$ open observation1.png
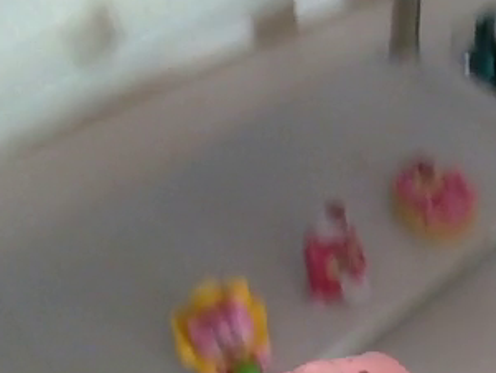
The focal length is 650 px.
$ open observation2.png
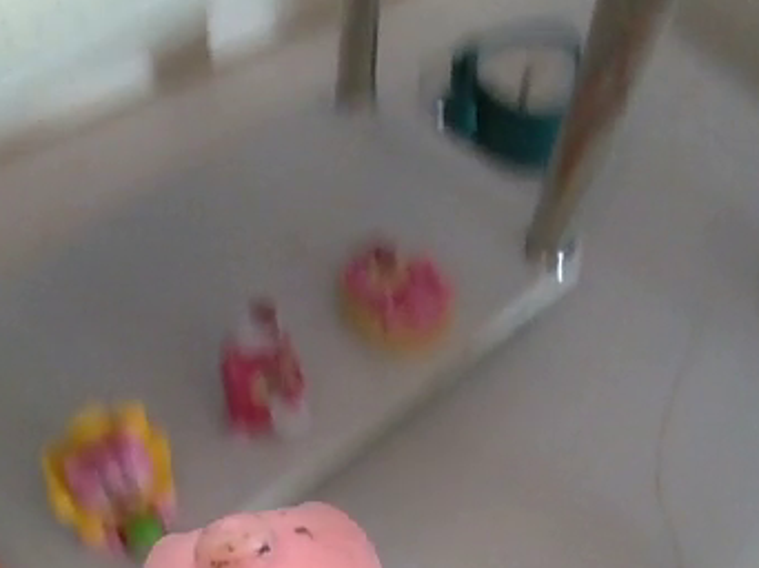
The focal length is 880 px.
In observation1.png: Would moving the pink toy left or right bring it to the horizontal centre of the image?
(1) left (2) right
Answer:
1
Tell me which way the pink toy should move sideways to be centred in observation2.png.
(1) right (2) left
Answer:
1
